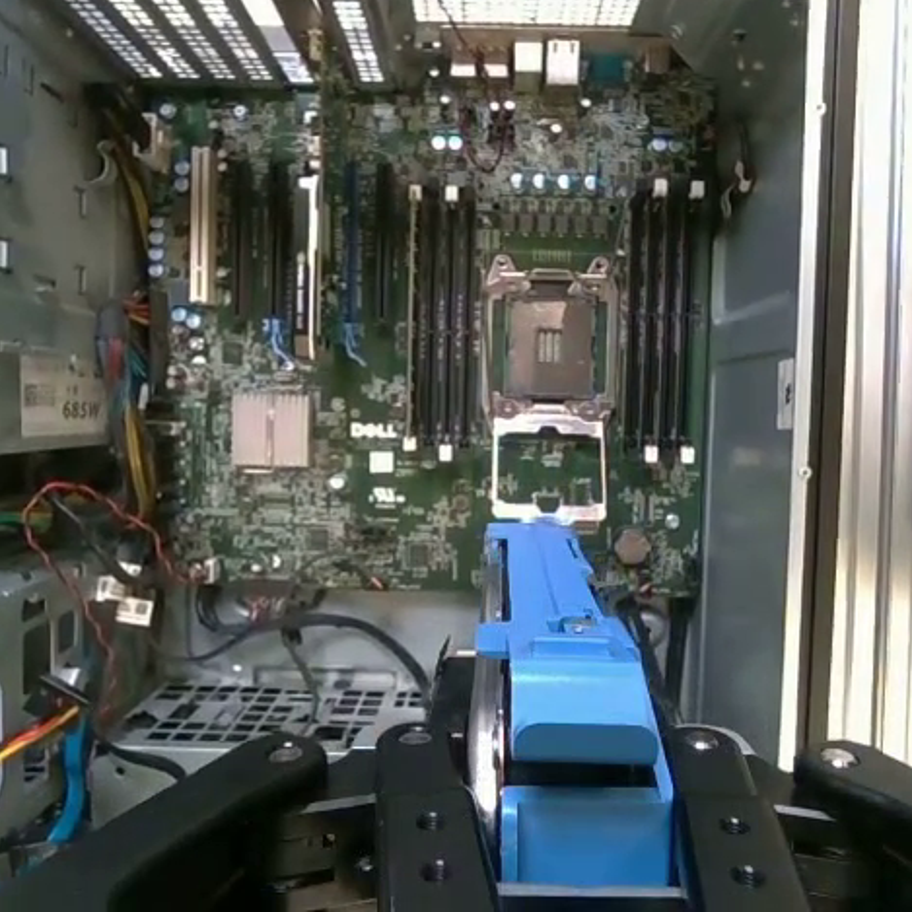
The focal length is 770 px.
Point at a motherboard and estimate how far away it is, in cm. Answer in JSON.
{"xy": [432, 317], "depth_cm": 44.2}
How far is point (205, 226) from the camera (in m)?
0.431
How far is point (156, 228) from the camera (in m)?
0.441
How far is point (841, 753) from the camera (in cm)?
11.2
